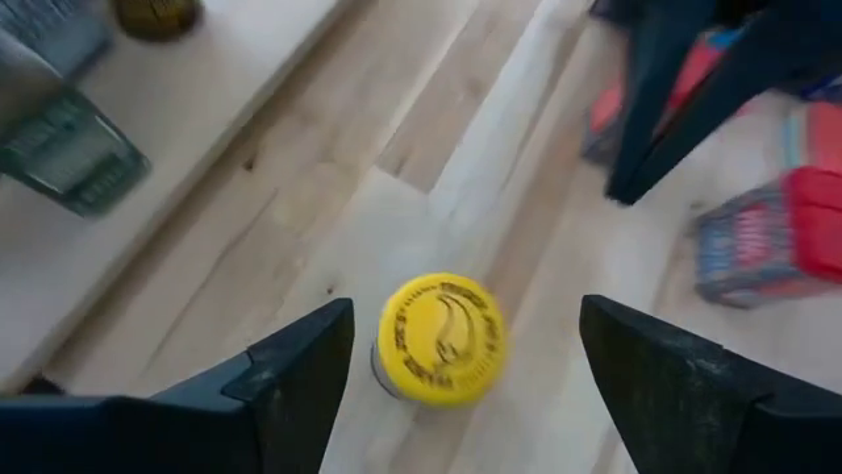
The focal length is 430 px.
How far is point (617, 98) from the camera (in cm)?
27.6
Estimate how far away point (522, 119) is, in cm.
32.4
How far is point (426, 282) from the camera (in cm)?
16.2
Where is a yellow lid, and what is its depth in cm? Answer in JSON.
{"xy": [442, 328], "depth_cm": 15.4}
